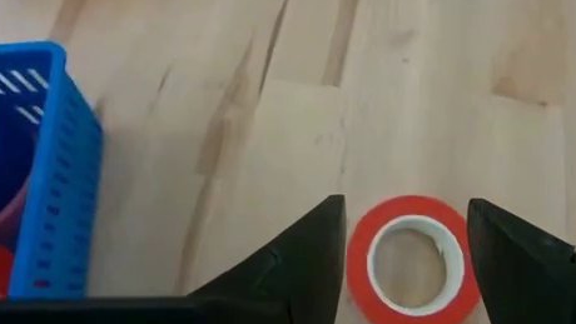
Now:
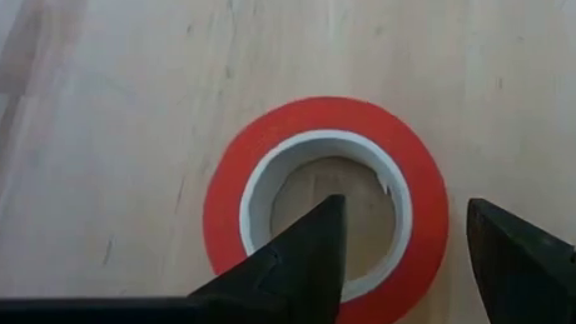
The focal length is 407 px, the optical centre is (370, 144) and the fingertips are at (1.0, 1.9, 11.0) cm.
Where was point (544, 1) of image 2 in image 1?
[537, 139]
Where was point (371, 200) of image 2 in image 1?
[431, 257]
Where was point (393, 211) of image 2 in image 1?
[444, 264]
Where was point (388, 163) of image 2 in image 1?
[449, 236]
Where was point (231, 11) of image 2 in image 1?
[343, 130]
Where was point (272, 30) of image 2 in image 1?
[370, 145]
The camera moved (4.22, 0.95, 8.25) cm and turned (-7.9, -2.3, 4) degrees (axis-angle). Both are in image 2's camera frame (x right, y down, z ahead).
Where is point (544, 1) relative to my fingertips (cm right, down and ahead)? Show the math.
In image 1: (537, 139)
Lens distortion: small
With the camera's turn undone = (537, 139) rotated by (7.9, 2.3, -4) degrees = (556, 69)
Shift in y = 69 - 1 = 68 px
Pixels from centre = 69 - 144 = -75 px
Depth = (focal length × move down - pixels from centre × move ahead) / shift = (407 × 0.95 - (-75) × 8.25) / 68 = (386.65 - (-618.75)) / 68 = 1005.4 / 68 = 14.8 cm
Right of the camera = (x - centre x) × depth / focal length = (544 - 370) × 14.8 / 407 = 6.3 cm
Down from the camera = (y - centre y) × depth / focal length = (1 - 144) × 14.8 / 407 = -5.2 cm
Offset = (right, down, depth) - fingertips = (6.3, -5.2, 14.8) - (1.0, 1.9, 11.0) = (5.3, -7.1, 3.8) cm
Would the fingertips close on that exact spot? no
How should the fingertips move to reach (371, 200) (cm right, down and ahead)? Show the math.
In image 1: (431, 257)
Lens distortion: small
With the camera's turn undone = (431, 257) rotated by (7.9, 2.3, -4) degrees = (452, 194)
Shift in x = 452 - 371 = 81 px
Pixels from centre = 452 - 370 = 82 px
Depth = (focal length × move right - pixels from centre × move ahead) / shift = (407 × 4.22 - 82 × 8.25) / 81 = (1717.54 - 676.5) / 81 = 1041.04 / 81 = 12.9 cm
Right of the camera = (x - centre x) × depth / focal length = (371 - 370) × 12.9 / 407 = 0.0 cm
Down from the camera = (y - centre y) × depth / focal length = (200 - 144) × 12.9 / 407 = 1.8 cm
Offset = (right, down, depth) - fingertips = (0.0, 1.8, 12.9) - (1.0, 1.9, 11.0) = (-1.0, -0.1, 1.9) cm
Would the fingertips close on that exact spot? no
